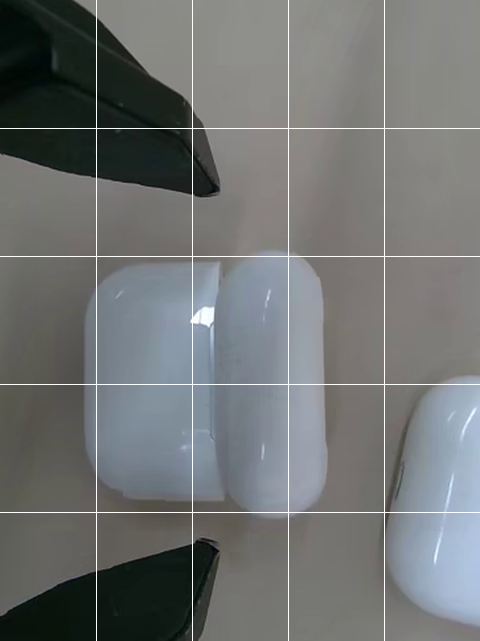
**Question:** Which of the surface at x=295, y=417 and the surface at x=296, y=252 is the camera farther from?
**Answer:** surface at x=296, y=252

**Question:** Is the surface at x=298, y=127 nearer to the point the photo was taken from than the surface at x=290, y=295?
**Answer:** no

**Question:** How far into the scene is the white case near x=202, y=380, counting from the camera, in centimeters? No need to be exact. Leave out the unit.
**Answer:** 10

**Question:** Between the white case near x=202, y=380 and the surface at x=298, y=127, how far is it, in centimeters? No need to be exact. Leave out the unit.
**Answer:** 6

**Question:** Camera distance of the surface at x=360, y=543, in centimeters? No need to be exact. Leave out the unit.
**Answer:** 11

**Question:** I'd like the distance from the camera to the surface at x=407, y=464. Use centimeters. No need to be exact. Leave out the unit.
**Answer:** 10

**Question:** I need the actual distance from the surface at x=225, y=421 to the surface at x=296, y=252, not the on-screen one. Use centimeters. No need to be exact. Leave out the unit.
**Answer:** 4

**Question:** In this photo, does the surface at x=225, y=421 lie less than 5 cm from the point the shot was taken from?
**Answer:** no

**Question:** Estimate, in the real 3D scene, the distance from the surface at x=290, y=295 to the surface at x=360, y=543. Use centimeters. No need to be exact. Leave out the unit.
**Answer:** 6

